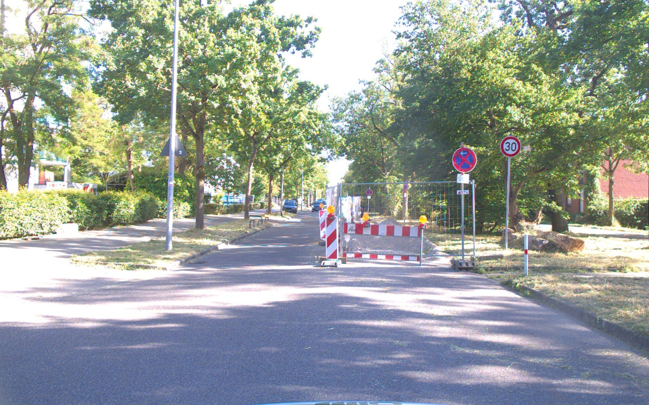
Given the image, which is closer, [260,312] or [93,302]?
[260,312]

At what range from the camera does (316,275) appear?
1168 cm

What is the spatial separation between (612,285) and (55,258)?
41.3 ft

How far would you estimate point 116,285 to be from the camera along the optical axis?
10.7 metres

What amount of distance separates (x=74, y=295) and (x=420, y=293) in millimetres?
6058

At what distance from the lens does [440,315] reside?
756 centimetres

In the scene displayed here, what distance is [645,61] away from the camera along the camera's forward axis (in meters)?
14.9

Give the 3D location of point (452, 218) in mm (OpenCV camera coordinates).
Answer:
(6586, 976, 29288)

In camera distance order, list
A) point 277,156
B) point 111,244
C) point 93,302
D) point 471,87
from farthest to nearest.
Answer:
point 277,156
point 471,87
point 111,244
point 93,302

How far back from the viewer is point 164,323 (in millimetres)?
7087

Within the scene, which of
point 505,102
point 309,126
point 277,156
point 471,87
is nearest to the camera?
point 471,87

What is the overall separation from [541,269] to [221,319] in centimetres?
844

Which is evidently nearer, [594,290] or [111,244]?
[594,290]

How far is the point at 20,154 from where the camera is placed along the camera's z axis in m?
25.0

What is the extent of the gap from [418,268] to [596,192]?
34.5 m

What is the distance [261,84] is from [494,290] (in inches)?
635

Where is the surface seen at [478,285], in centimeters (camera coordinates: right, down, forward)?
(288, 160, 1059)

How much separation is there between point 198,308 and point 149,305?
0.91 meters

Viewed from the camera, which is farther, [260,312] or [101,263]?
[101,263]

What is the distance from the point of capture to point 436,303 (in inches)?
332

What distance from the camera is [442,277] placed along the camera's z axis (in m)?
11.6

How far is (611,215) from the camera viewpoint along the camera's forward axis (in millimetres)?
35280

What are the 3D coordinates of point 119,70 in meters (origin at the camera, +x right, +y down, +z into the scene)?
(-7.36, -4.31, 19.09)
